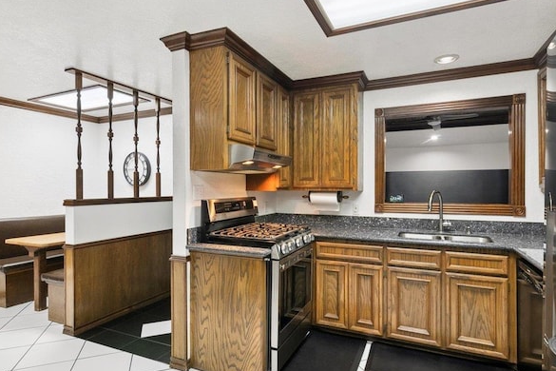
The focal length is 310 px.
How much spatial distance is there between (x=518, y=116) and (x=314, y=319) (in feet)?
8.35

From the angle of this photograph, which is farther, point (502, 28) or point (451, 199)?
point (451, 199)

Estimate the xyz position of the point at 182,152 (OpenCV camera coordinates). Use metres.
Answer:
(-0.70, -0.24, 2.31)

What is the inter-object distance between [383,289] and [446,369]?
2.21 feet

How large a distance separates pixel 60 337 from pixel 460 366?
332 centimetres

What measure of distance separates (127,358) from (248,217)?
1488 millimetres

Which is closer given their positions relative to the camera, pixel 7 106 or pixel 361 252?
pixel 361 252

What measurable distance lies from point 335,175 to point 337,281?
100 cm

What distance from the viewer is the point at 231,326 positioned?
2.17 m

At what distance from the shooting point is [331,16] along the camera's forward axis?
2020 mm

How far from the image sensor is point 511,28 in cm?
208

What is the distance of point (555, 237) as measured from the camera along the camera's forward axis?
0.76m

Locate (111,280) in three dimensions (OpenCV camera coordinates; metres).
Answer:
(-1.70, 0.97, 3.19)

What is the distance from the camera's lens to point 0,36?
7.62 ft

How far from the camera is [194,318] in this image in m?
2.30

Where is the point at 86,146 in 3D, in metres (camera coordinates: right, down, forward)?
(-3.12, -0.63, 5.13)

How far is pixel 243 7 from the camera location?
1886 millimetres

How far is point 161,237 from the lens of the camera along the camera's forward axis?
3.77 meters

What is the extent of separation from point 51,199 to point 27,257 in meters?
1.15

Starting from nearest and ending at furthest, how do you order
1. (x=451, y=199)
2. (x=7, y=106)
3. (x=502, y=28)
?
(x=502, y=28), (x=451, y=199), (x=7, y=106)

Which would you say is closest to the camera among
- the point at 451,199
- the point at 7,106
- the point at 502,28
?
the point at 502,28

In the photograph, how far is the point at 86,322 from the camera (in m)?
2.91

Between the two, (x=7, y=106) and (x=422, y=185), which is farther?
(x=7, y=106)
